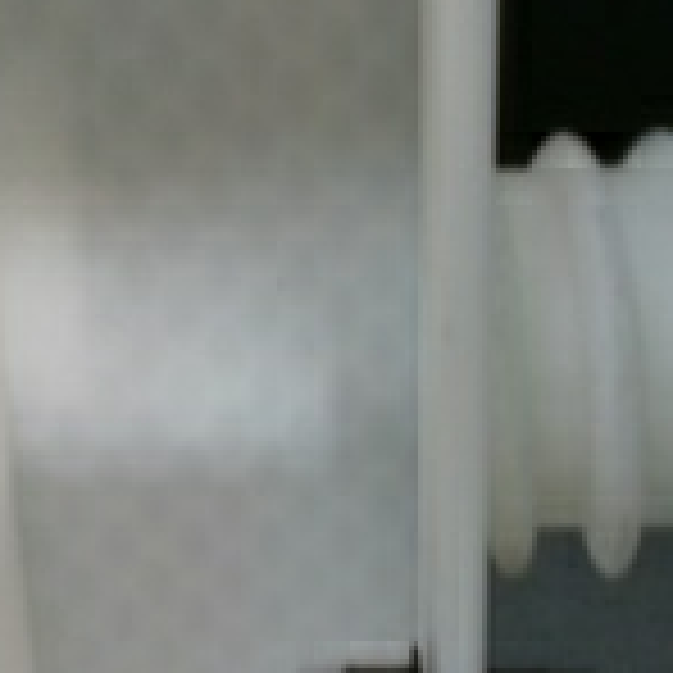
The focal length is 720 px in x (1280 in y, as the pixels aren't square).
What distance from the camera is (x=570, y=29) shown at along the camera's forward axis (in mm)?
93

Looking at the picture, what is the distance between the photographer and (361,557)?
113mm

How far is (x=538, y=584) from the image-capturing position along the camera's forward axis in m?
0.108

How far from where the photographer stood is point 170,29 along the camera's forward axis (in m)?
0.103

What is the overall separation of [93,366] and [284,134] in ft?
0.117

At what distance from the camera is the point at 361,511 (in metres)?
0.112

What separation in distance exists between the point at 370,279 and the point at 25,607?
63 millimetres

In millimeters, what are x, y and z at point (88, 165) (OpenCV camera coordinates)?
(-35, -14, 107)

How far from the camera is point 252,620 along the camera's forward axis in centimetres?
11.8

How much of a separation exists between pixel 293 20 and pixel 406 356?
0.032 meters

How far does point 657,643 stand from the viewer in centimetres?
10.8

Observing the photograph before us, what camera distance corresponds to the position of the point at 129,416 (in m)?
0.113

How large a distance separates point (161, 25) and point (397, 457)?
49mm

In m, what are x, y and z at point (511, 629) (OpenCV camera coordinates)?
(0.027, 0.026, 0.110)

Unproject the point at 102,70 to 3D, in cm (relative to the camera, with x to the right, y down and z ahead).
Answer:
(-3.3, -2.1, 10.4)

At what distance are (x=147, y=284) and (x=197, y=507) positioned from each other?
0.83 inches

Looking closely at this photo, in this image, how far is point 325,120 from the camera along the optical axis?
10.3 cm
